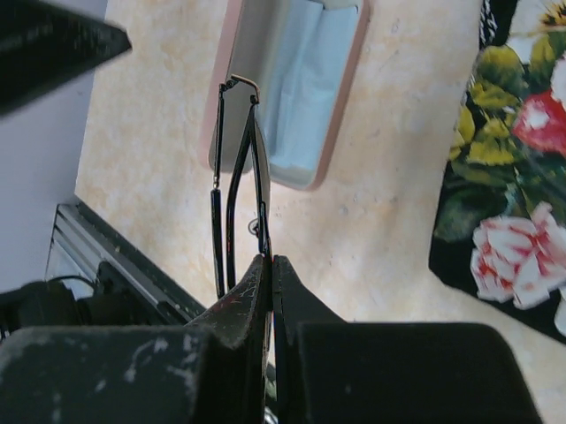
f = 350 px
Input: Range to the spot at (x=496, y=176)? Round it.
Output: 20cm
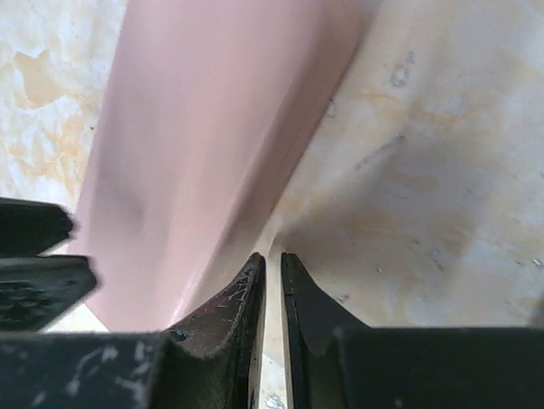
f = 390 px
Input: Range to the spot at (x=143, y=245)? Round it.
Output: 15cm
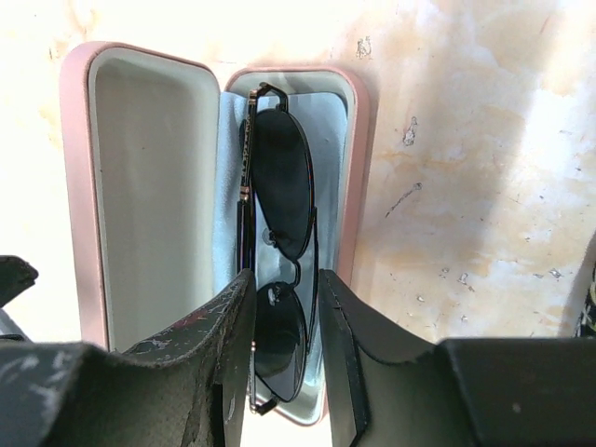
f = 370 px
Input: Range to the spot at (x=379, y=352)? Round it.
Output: 7cm
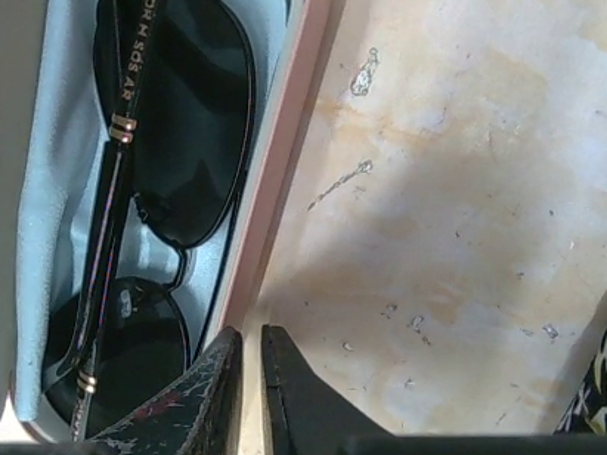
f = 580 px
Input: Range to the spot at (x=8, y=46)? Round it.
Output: 13cm
